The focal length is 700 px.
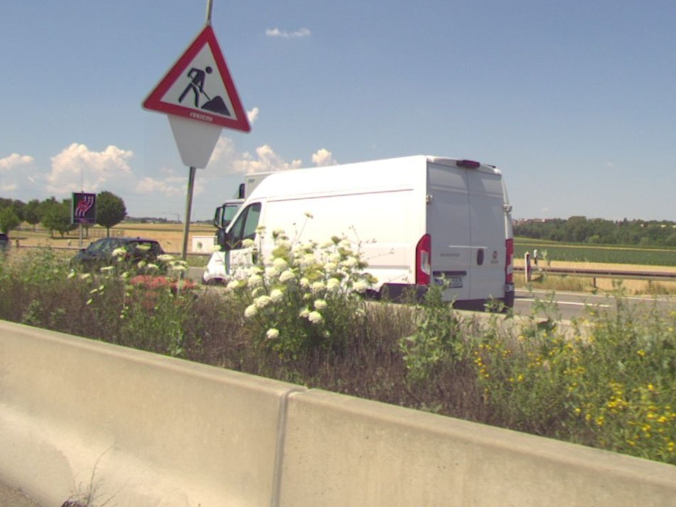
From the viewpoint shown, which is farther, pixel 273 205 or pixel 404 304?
pixel 273 205

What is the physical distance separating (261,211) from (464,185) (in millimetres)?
15096

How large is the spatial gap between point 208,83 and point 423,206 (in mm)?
2878

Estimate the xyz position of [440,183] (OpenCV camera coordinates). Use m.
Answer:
(1.24, -0.81, 8.34)

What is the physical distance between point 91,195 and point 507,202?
5655cm

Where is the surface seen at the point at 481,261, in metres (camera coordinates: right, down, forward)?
(1.64, 0.09, 7.83)

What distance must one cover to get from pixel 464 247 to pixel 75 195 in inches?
2200

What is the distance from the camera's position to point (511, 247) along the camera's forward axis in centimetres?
786

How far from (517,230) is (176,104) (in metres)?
3.93

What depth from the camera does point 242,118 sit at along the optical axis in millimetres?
7537

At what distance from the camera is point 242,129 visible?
297 inches

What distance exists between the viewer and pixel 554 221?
8508 mm

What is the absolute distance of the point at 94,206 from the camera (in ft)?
196

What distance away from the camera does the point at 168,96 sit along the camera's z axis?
7102mm

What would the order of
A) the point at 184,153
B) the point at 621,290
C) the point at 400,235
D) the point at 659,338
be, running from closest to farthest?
the point at 621,290, the point at 184,153, the point at 400,235, the point at 659,338

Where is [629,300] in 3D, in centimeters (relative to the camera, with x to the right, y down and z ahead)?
(150, 24, 350)

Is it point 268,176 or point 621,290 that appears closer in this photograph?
point 621,290

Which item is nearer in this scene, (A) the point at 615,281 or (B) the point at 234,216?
(A) the point at 615,281

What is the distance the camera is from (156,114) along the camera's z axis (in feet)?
23.2

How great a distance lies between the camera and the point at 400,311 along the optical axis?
8644mm

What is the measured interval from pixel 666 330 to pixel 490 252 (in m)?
6.35

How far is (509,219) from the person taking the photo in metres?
7.81

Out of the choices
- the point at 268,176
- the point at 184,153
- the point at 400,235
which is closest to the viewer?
the point at 184,153
